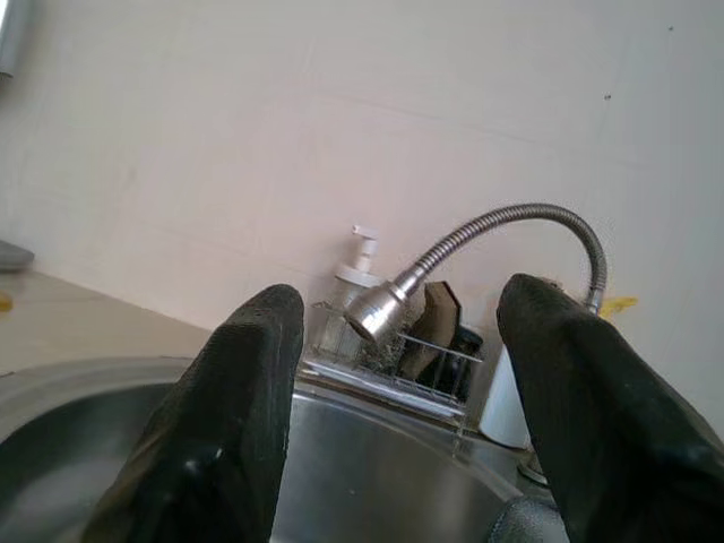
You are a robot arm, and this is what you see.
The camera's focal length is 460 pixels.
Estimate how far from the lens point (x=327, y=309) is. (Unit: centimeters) 55.0 centimetres
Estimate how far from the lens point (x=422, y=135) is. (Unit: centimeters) 58.9 centimetres
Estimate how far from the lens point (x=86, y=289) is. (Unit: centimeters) 66.7 centimetres
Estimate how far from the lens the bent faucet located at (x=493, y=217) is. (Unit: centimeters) 39.2 centimetres
